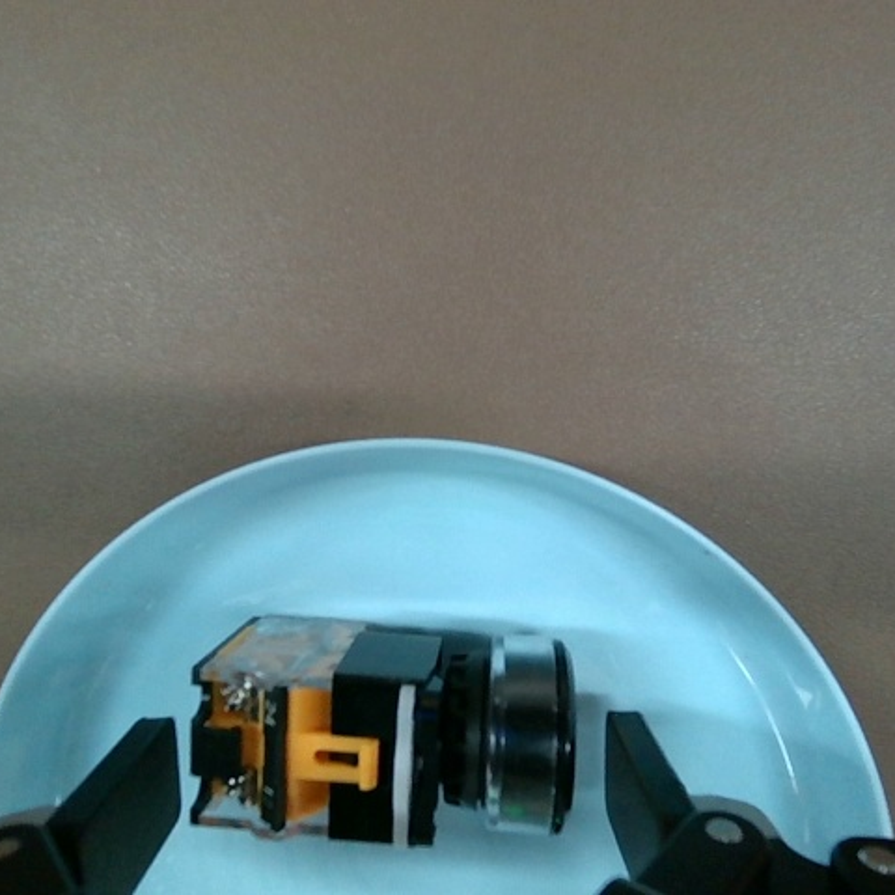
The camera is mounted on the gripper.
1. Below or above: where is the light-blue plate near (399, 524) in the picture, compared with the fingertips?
above
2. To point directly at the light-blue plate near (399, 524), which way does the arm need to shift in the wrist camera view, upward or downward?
up
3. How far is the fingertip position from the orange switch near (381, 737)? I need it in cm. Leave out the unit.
4.5
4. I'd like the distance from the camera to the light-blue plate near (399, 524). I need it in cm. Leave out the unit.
15.2
